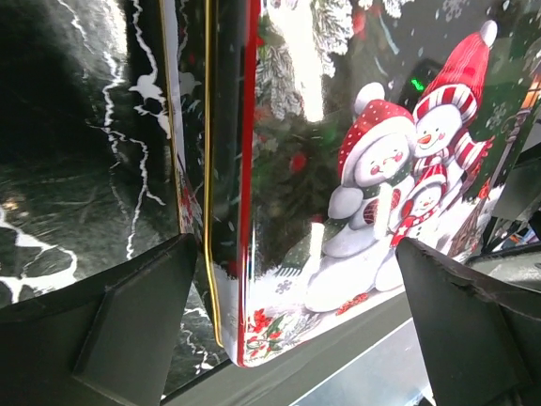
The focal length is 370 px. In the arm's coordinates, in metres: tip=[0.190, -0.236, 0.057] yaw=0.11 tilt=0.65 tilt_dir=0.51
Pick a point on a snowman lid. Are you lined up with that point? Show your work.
Snowman lid: pixel (382, 118)
Where the gripper would land if lowered straight down: (297, 244)
Offset right in the picture ≈ 0.022 m
Offset up in the picture ≈ 0.055 m
Picture right, in the arm's axes = (cos(yaw), sin(yaw)) = (cos(0.11), sin(0.11)) = (0.994, 0.110)
Picture up, in the arm's axes = (-sin(yaw), cos(yaw)) = (-0.110, 0.994)
Move = offset right × picture right + offset up × picture up = 0.022 × (0.994, 0.110) + 0.055 × (-0.110, 0.994) = (0.016, 0.057) m
Target = tip + move = (0.190, -0.236) + (0.016, 0.057) = (0.206, -0.179) m
Distance to move = √(0.016² + 0.057²) = 0.059 m
Lined up (within 0.02 m)? 0.059 ≥ 0.02, so no
